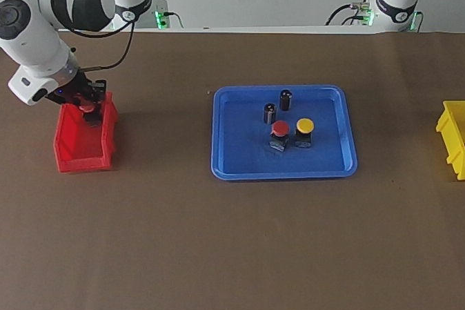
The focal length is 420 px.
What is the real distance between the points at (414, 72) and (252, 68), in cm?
44.4
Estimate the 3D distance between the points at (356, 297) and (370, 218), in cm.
16.9
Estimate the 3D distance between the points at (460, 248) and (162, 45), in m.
0.908
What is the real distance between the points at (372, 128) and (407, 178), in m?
0.153
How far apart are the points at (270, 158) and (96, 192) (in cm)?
39.7
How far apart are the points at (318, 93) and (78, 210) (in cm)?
63.2
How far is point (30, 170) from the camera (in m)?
0.971
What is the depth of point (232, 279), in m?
0.840
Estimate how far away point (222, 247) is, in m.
0.876
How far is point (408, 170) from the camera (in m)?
0.990
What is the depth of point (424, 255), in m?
0.874
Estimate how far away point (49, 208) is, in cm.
92.0
